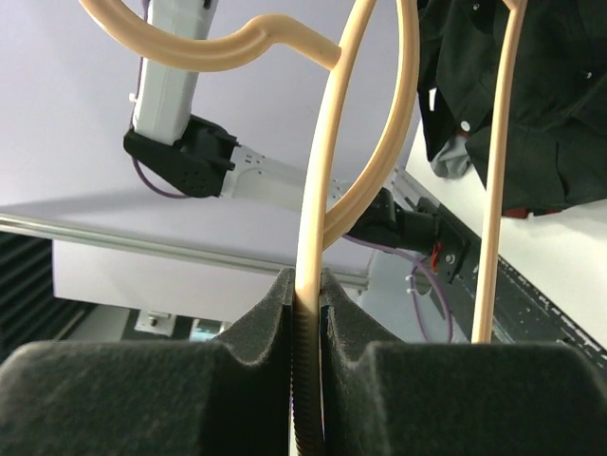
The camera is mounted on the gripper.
### So how far away from us is pixel 21,270 in this picture?
about 2896 mm

### Would you say pixel 121,130 or pixel 547,80 is farther from the camera?
pixel 121,130

### I'd like to know which is nearer the camera: pixel 312,373 or pixel 516,379.
pixel 516,379

### I'd like the distance from the camera to pixel 162,223.
about 877 mm

### Is pixel 232,284 less than 700 mm from the camera? Return a boolean.
false

### Any idea how far pixel 312,373 is from pixel 162,223?
about 859 mm

